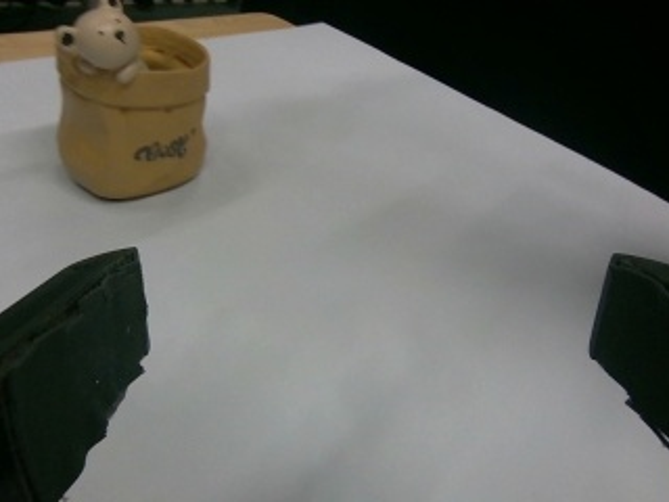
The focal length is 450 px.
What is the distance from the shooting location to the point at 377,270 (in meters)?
0.274

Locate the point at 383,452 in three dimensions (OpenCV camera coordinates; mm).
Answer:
(21, 85, 190)

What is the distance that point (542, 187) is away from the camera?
16.32 inches

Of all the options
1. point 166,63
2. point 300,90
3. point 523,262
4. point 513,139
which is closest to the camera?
point 166,63

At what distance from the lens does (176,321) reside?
0.689 feet

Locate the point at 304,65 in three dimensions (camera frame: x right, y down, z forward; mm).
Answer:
(-32, -198, 481)

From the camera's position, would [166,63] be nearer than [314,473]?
No

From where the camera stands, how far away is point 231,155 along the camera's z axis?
32.3 cm

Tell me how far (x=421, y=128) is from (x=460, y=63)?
0.900ft

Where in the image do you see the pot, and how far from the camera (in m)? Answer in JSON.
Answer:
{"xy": [132, 118], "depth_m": 0.228}

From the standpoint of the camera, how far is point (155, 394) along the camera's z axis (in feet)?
0.598

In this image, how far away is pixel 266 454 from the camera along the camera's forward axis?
17.7 cm

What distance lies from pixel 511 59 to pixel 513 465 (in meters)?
0.560

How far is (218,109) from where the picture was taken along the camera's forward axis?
36.7 cm

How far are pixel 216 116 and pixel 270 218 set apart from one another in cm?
12.8

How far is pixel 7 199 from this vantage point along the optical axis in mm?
237

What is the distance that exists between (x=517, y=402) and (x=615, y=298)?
16.4cm

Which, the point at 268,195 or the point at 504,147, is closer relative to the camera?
the point at 268,195

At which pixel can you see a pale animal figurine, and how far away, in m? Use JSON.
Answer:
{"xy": [101, 34], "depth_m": 0.194}
